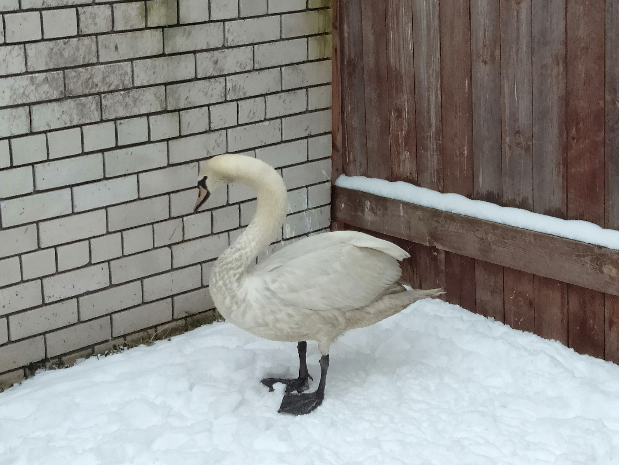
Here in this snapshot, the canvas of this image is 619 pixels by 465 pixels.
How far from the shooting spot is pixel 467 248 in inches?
188

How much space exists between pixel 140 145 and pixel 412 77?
1.63 metres

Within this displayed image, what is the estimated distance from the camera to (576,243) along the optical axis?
4.16m

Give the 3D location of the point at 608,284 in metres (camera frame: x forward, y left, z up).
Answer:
(4.08, -1.46, -0.25)

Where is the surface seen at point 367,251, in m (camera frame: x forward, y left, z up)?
(4.04, -0.28, -0.09)

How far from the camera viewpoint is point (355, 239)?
4.02 metres

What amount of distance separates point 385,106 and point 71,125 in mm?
1915

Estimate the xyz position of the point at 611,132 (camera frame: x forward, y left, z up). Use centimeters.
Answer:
(397, -143, 47)

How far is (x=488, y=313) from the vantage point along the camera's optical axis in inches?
192

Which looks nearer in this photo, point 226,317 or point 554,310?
point 226,317

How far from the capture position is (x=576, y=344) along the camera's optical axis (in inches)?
174

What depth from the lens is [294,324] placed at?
146 inches

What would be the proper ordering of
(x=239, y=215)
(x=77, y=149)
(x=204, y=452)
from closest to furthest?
(x=204, y=452)
(x=77, y=149)
(x=239, y=215)

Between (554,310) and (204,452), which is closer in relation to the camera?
(204,452)

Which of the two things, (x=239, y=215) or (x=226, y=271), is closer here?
(x=226, y=271)

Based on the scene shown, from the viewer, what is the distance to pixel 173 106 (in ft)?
15.2

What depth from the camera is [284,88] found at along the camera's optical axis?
513cm

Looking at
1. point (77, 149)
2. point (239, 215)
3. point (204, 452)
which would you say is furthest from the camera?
point (239, 215)

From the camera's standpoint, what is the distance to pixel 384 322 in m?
4.91

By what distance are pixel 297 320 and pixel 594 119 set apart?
173 centimetres

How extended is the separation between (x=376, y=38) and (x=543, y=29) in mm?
1220

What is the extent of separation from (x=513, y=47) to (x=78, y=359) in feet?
9.33

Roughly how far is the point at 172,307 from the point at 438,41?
2.17 m
